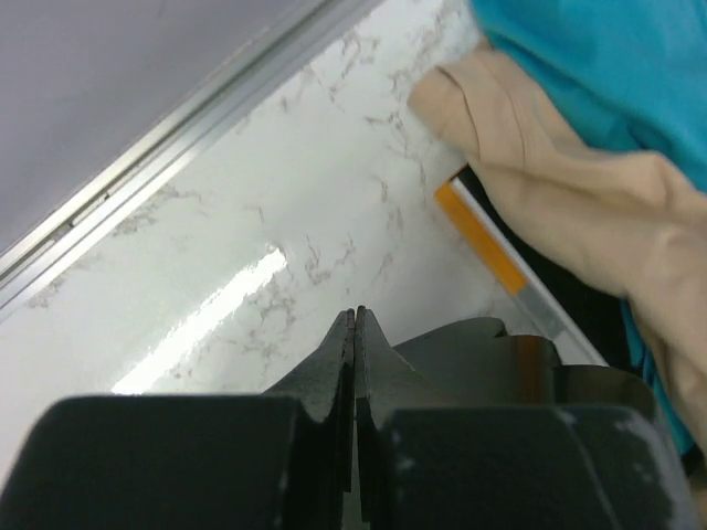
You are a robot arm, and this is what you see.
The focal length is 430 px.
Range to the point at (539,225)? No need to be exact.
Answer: Somewhere near 24 cm.
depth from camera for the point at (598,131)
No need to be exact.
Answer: That's 25 cm.
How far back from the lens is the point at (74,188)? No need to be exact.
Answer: Approximately 28 cm.
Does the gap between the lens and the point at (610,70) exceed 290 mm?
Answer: No
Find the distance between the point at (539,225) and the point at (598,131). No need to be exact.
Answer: Straight line: 7 cm.
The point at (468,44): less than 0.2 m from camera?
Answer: No
